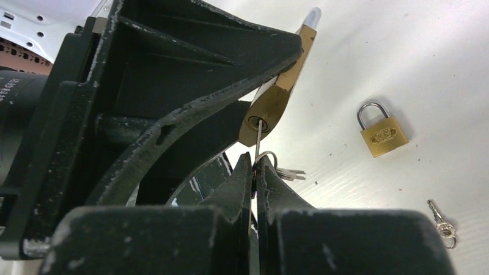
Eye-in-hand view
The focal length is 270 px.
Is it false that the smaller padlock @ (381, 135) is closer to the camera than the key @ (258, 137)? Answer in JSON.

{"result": "yes"}

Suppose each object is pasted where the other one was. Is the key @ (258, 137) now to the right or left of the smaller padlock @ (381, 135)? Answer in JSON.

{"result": "right"}

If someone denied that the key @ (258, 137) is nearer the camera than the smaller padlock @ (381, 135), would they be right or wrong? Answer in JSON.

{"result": "wrong"}

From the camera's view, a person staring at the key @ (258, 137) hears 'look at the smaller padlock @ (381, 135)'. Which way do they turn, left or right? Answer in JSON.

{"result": "right"}

